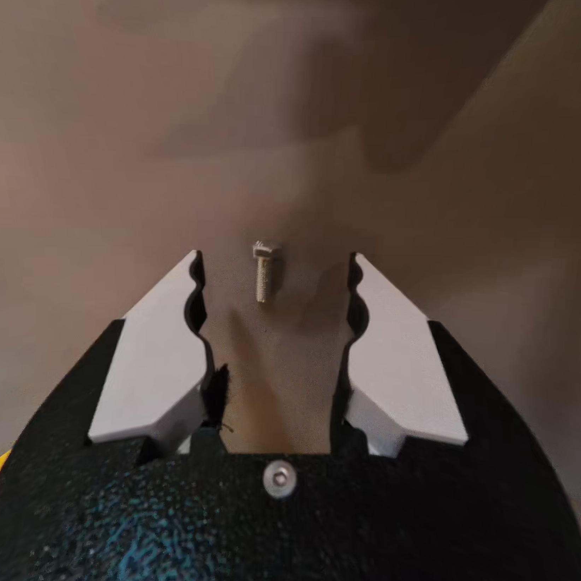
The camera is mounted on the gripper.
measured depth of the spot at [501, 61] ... 5.0in
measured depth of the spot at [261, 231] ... 6.7in
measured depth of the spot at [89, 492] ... 2.0in
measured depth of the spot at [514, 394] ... 7.1in
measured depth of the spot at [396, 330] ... 3.5in
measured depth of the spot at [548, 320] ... 6.4in
